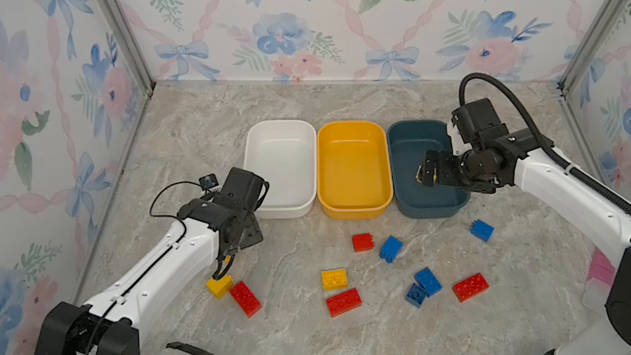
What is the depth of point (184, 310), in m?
0.850
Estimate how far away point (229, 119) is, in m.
1.153
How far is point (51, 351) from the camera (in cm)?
41.9
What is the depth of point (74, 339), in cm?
45.4
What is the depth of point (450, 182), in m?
0.789
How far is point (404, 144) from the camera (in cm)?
110.3
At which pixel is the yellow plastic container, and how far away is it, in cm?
(355, 161), 106.4 cm
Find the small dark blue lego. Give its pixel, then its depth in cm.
(416, 295), 84.8 cm
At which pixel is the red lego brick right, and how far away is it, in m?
(477, 284), 0.862 m
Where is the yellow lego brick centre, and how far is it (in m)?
(334, 279), 0.882 m
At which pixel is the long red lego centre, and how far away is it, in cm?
(338, 305), 83.9 cm
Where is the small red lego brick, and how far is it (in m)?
(362, 243), 0.937 m
